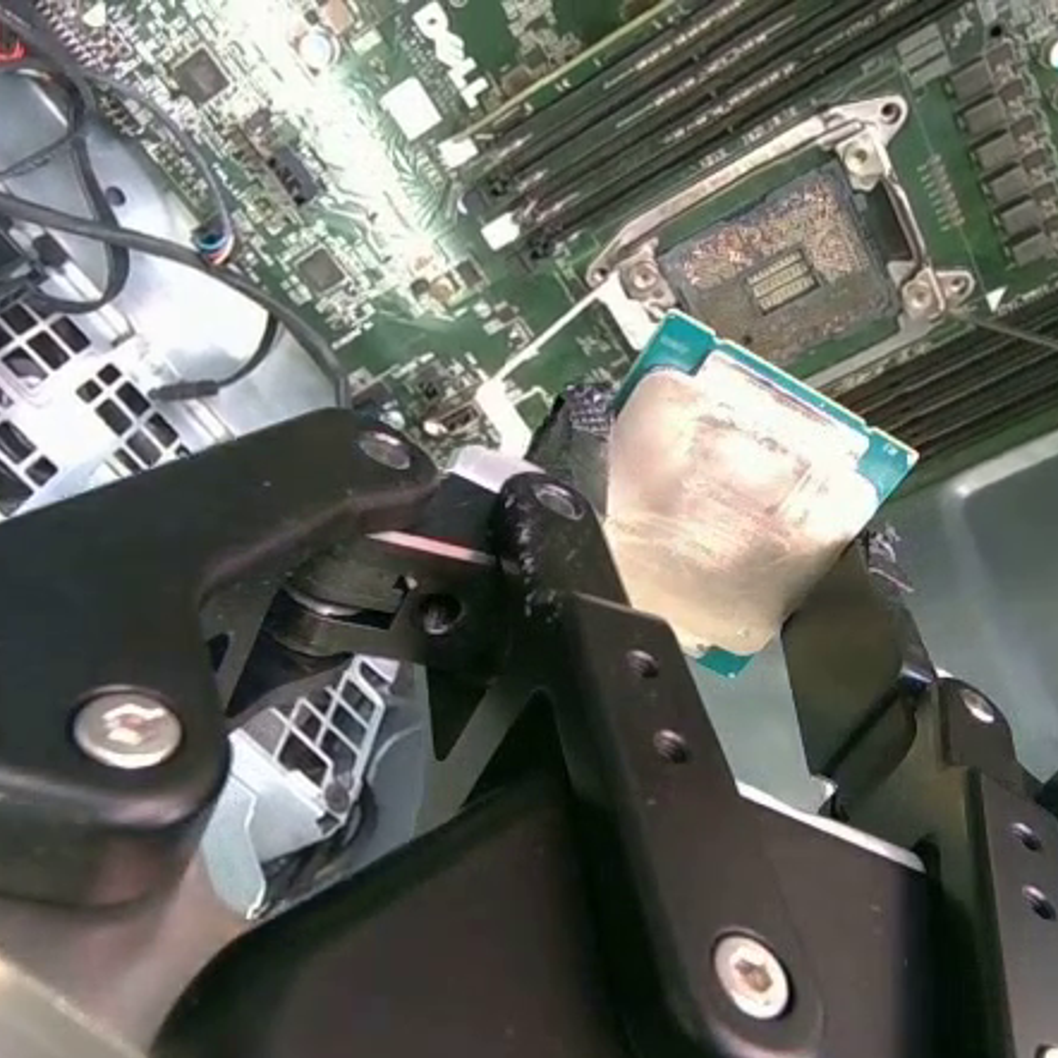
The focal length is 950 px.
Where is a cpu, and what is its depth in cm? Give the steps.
Pixel: (736, 491)
Edge pixels: (615, 396), (824, 572)
Size in the image = √((824 − 615)² + (572 − 396)²) = 273 px
True size ≈ 4.3 cm
Depth = focal length × true size ÷ size in the image = 950 × 4.3 ÷ 273 = 15.0 cm
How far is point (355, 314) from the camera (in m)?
0.298
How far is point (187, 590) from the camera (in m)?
0.073
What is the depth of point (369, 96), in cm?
26.1
